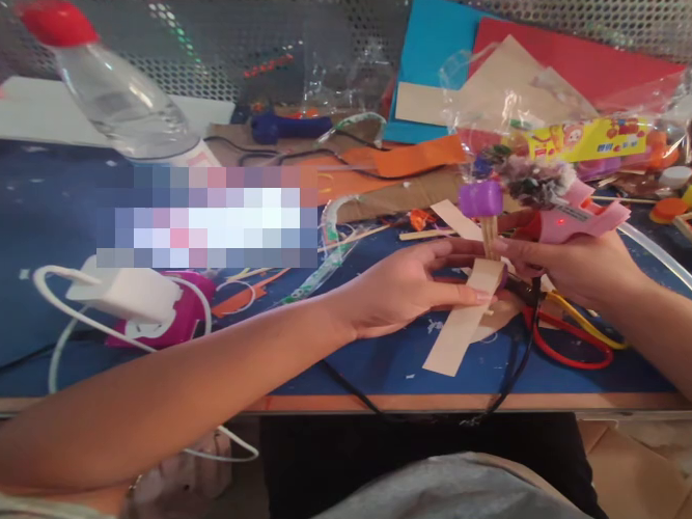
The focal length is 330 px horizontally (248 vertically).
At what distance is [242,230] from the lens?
0.395 m

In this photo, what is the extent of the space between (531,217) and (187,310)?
0.320 meters

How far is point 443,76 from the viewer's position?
1.324 feet

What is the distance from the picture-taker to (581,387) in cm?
23.1

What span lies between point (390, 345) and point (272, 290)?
0.149 m

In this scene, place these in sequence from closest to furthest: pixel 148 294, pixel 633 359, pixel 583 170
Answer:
1. pixel 633 359
2. pixel 148 294
3. pixel 583 170

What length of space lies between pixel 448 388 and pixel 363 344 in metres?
0.094

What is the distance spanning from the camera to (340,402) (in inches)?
10.58

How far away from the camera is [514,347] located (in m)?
0.270

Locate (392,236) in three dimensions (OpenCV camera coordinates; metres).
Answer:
(0.056, -0.036, 0.394)

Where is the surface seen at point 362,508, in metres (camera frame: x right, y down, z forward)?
(0.010, 0.314, 0.271)

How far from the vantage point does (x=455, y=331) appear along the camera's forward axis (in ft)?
0.767

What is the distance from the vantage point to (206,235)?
0.375 metres

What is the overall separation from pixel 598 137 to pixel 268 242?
16.27 inches

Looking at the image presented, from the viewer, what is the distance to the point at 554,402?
0.230 meters

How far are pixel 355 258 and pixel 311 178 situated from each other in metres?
0.132

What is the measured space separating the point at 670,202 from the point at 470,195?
307mm

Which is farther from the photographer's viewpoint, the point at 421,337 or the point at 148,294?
the point at 148,294

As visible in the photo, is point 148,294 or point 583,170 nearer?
point 148,294

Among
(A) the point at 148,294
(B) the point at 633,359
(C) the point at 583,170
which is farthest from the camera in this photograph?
(C) the point at 583,170

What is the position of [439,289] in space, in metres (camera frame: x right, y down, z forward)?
(0.065, 0.027, 0.224)

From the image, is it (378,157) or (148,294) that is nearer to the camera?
(148,294)

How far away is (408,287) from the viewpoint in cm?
22.6
